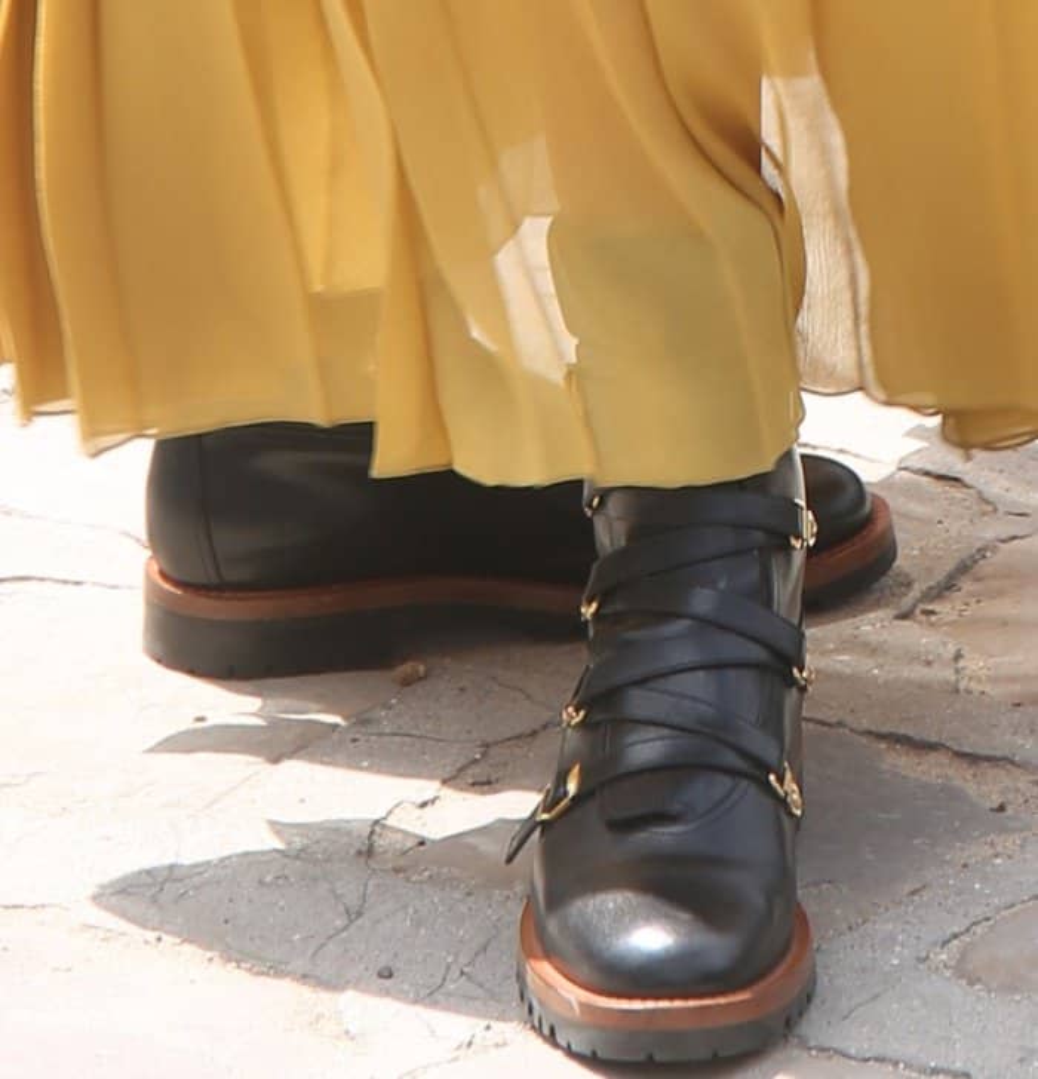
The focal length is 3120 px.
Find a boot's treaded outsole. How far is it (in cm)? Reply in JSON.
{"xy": [405, 615], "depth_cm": 126.6}
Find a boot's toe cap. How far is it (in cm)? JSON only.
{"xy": [663, 940], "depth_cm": 96.6}
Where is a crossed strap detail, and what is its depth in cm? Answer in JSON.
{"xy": [669, 655], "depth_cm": 102.9}
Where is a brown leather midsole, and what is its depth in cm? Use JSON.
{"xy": [458, 585], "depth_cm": 127.5}
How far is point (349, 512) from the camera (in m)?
1.248
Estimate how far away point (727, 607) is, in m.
1.035
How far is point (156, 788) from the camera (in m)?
1.168
